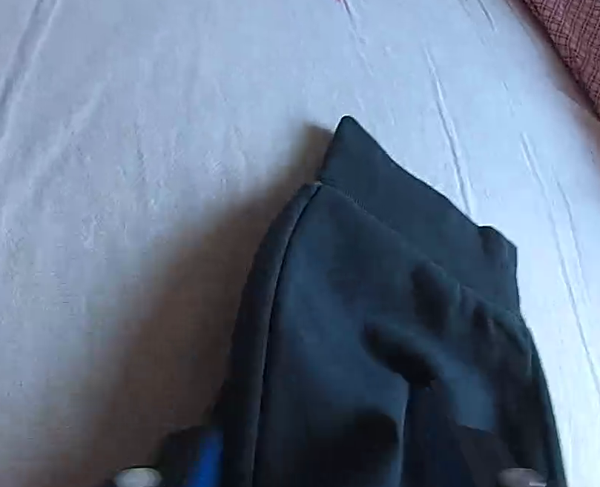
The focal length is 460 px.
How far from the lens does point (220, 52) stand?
0.20 metres

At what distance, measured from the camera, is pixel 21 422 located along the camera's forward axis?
0.11 metres

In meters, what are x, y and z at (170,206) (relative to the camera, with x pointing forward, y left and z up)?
(0.162, 0.047, 0.014)

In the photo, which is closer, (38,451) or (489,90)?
(38,451)

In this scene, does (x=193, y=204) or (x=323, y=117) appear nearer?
(x=193, y=204)

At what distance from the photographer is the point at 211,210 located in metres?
0.17

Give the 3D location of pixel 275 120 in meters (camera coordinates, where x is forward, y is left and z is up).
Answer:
(0.204, 0.012, 0.056)

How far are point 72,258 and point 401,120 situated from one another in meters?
0.19

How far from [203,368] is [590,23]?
0.59 metres

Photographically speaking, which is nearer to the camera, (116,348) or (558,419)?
(116,348)

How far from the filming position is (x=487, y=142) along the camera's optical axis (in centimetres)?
28.7

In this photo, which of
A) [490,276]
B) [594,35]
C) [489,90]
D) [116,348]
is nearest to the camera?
[116,348]

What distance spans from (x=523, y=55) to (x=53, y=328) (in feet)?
1.52

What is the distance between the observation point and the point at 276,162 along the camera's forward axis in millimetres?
194

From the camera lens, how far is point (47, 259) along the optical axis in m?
0.13

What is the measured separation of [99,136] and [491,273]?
0.19 metres

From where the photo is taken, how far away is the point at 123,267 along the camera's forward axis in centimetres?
14.5

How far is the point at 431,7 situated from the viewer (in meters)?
0.34

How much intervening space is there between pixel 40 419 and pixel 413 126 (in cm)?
23.2

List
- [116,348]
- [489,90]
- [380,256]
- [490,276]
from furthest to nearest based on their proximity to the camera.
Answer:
[489,90] → [490,276] → [380,256] → [116,348]

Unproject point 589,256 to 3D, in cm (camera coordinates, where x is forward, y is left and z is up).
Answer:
(30.6, -22.5, -0.6)

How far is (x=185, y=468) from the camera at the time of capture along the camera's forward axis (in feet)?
0.25

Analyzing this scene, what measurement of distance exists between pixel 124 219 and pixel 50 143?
0.04 metres
